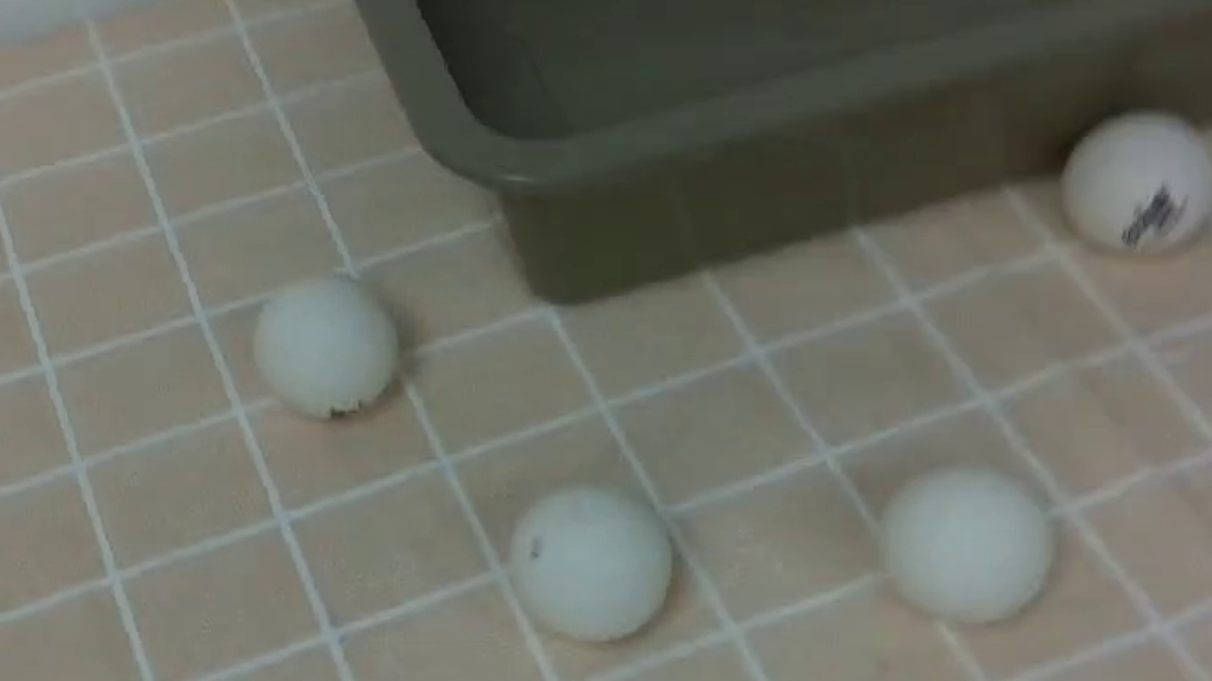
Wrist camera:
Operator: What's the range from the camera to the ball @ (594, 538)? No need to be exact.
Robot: About 0.39 m.
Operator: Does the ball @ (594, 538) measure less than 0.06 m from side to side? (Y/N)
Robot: Y.
